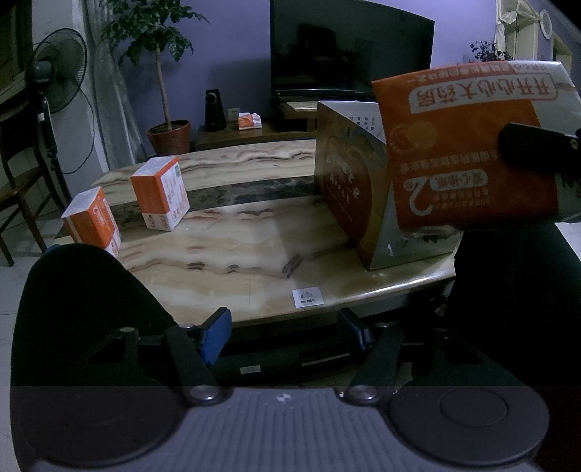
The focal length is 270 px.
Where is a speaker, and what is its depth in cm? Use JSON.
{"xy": [214, 112], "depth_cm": 141.8}
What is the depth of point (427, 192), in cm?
11.4
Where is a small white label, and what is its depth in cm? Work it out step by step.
Pixel: (305, 297)
Endpoints: (294, 299), (321, 294)
Apparent size = sqrt((321 - 294)^2 + (299 - 294)^2) = 27 px
Actual size ≈ 4.3 cm
Depth = focal length * actual size / apparent size = 270 * 4.3 / 27 = 43.0 cm
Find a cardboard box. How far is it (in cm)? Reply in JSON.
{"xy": [158, 184], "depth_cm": 45.7}
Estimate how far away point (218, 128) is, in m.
1.48
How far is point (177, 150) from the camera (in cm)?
133.7
